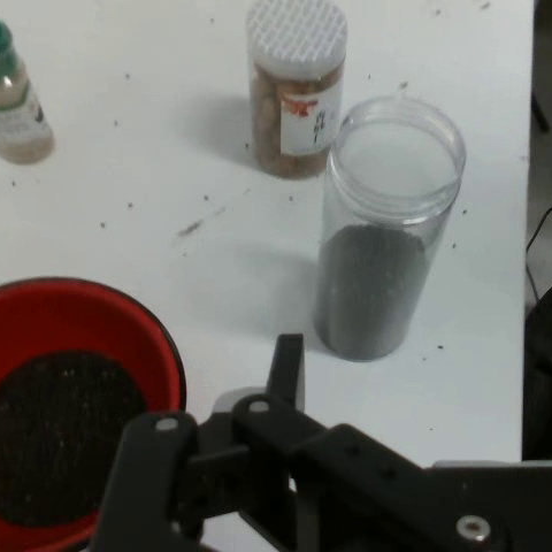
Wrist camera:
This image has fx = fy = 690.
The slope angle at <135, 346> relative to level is 71 deg.
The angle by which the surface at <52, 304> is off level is 69 deg.
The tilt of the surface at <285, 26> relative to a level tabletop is 2 deg.
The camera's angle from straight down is 30 deg.
